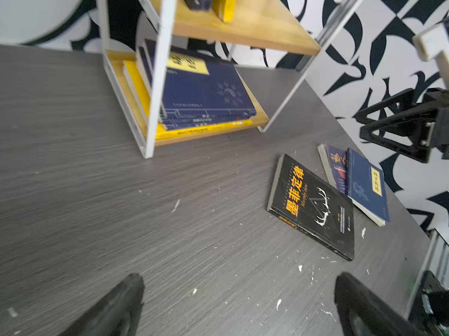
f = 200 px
Q: Which of the image's two halves, left or right, should you print if you want the black book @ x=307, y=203 out of the print?
A: Left
Q: Compared with the left side of the image, does the right side show less or more of the black book?
A: More
